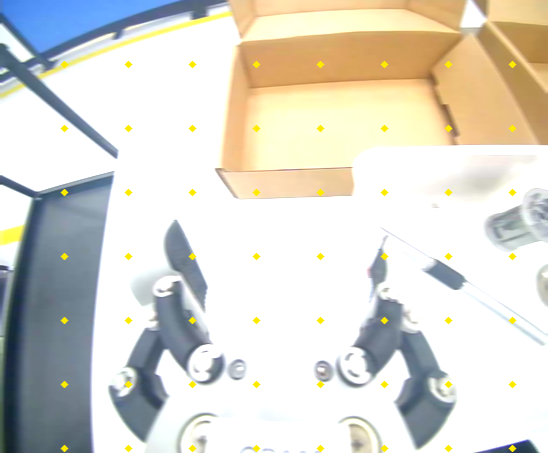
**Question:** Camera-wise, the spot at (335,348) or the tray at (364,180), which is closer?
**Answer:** The spot at (335,348)

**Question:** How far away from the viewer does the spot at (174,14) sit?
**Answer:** ~1590 mm

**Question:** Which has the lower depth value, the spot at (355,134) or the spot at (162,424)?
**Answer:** The spot at (162,424)

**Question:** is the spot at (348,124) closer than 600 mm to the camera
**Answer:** Yes

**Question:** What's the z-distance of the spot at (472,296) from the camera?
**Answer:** ~201 mm

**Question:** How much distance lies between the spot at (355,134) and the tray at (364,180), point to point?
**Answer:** ~173 mm

